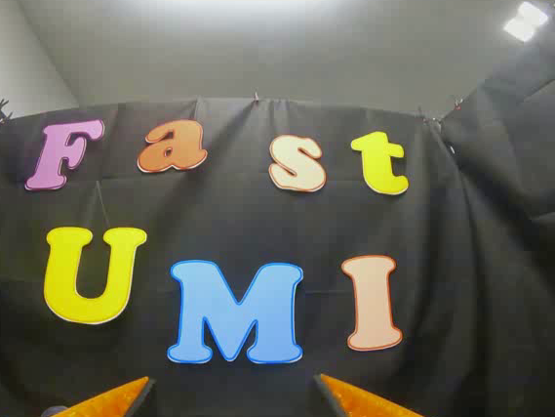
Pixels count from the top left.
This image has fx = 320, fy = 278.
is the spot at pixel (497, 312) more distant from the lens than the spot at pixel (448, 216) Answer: no
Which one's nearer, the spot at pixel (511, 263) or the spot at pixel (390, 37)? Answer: spot at pixel (511, 263)
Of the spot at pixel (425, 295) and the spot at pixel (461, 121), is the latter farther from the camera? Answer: yes
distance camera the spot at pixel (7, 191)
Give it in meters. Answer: 0.839
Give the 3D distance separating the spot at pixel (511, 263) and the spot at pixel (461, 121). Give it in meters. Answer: 0.613
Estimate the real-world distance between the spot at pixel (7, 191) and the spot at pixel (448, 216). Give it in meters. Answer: 1.520
